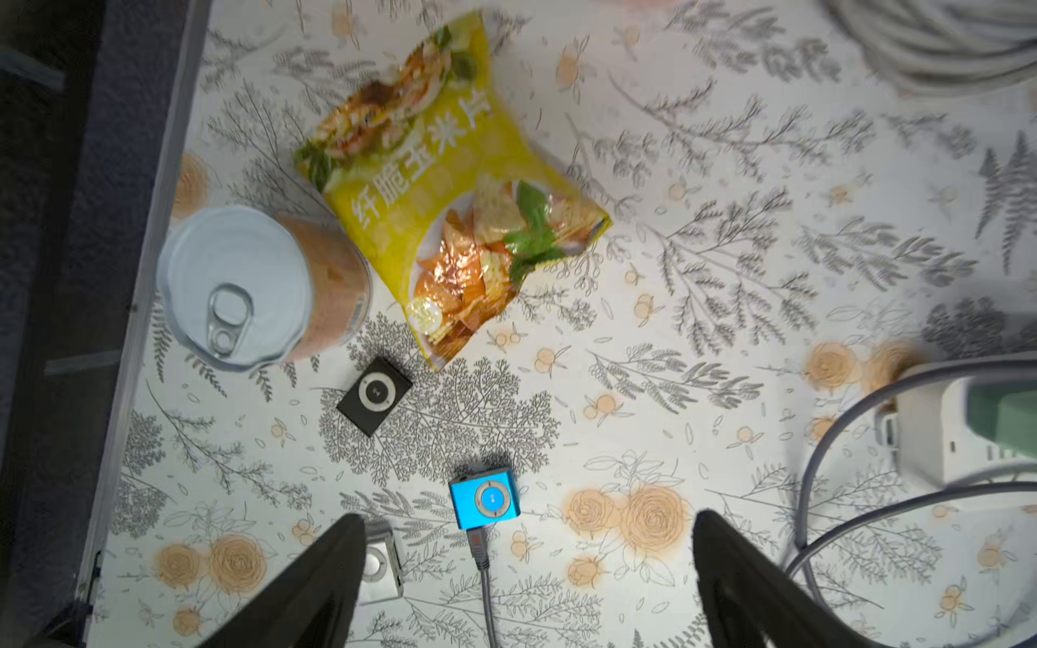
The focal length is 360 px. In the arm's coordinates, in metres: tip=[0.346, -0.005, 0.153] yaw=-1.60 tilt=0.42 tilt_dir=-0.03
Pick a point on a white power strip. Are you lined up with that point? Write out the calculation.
White power strip: at (945, 455)
Spot straight below the gripper: (523, 393)
Gap right in the image ≈ 0.233 m
Gap up in the image ≈ -0.024 m
Image right, in the arm's axes = (cos(yaw), sin(yaw)) = (cos(-1.60), sin(-1.60)) = (-0.029, -1.000)
Image up, in the arm's axes = (-sin(yaw), cos(yaw)) = (1.000, -0.029)
Move = gap right × image right + gap up × image up = 0.233 × (-0.029, -1.000) + (-0.024) × (1.000, -0.029) = (-0.031, -0.232) m
Target = tip + move = (0.346, -0.005) + (-0.031, -0.232) = (0.315, -0.237) m
Distance to move = √((-0.031)² + (-0.232)²) = 0.234 m
Lined up (within 0.02 m)? 0.234 ≥ 0.02, so no
